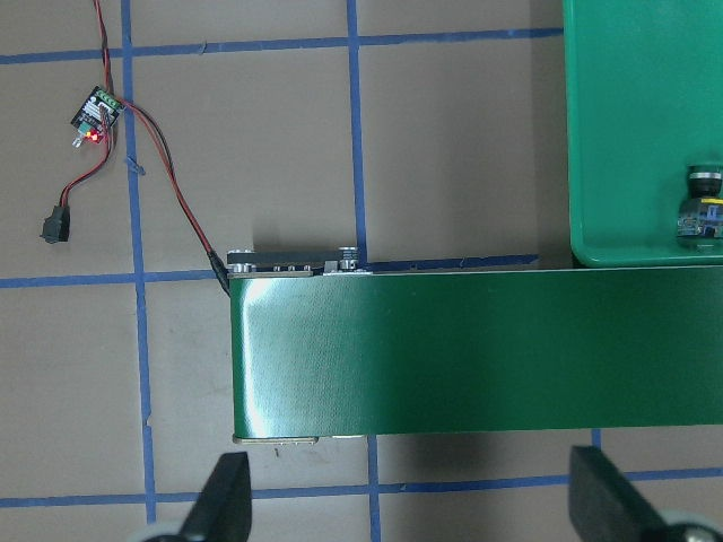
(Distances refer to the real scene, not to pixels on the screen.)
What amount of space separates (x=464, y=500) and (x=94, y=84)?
1.957 feet

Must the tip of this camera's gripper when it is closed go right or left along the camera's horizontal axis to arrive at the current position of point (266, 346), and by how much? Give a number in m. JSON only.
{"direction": "left", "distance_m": 0.103}

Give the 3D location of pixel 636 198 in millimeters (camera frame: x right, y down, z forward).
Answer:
(288, -80, 556)

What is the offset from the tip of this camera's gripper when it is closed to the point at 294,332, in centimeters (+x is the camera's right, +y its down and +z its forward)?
(-7.7, -0.3, 32.3)

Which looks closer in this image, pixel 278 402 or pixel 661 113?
pixel 278 402

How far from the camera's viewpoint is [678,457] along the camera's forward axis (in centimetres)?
56.2

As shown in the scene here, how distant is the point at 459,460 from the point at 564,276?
9.04 inches

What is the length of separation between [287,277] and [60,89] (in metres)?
0.33

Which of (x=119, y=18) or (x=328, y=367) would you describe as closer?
(x=328, y=367)

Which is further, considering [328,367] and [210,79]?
[210,79]

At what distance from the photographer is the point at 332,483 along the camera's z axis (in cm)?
56.4

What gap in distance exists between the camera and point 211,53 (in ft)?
1.82

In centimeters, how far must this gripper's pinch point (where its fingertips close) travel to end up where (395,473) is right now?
43.3

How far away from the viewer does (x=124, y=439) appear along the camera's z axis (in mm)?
564

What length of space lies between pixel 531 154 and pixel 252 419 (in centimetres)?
39.1

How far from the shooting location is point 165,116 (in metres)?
0.56

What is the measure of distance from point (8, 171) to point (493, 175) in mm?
518

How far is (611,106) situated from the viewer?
55.4 cm

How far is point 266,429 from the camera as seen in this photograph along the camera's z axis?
48.3cm

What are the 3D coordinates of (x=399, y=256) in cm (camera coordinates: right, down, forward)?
(3.7, -1.7, 55.9)

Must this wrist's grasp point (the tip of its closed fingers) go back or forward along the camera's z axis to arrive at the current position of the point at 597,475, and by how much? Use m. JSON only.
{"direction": "back", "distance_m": 0.033}

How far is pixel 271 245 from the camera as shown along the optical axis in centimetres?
55.9

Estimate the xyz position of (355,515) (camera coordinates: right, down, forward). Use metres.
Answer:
(-0.010, 0.261, 0.565)

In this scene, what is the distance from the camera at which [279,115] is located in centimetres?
55.7

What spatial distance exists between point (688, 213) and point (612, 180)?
0.266 ft
